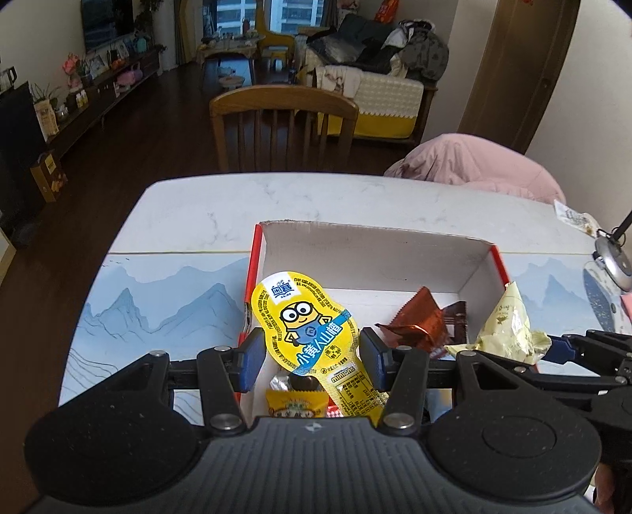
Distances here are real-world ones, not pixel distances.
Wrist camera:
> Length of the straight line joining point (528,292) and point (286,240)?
419 mm.
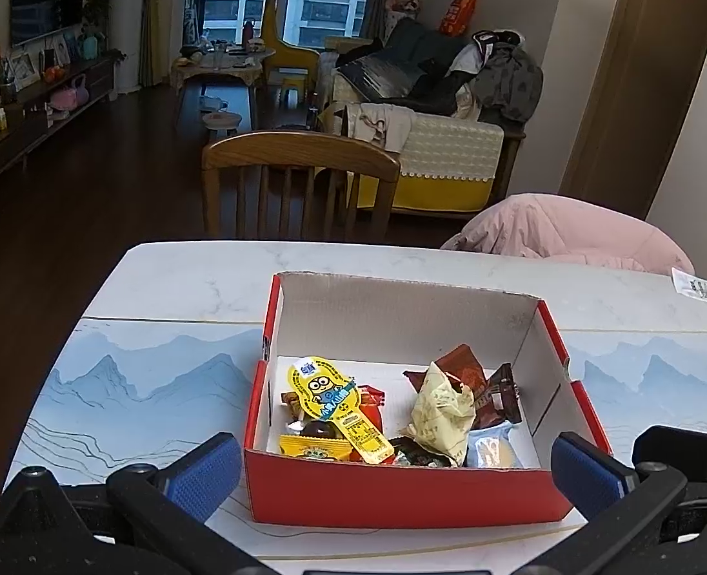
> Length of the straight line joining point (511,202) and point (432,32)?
2840 mm.
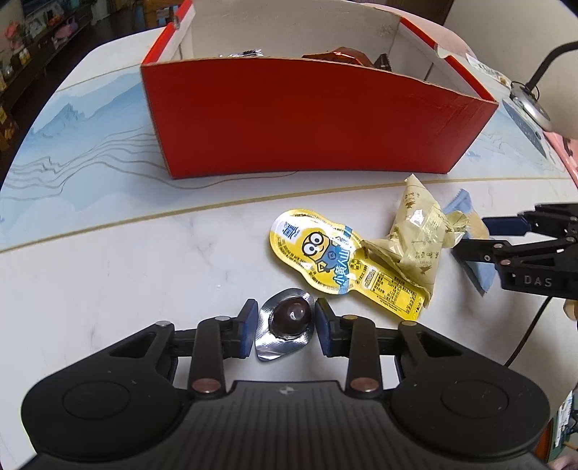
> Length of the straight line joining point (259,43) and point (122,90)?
191 mm.
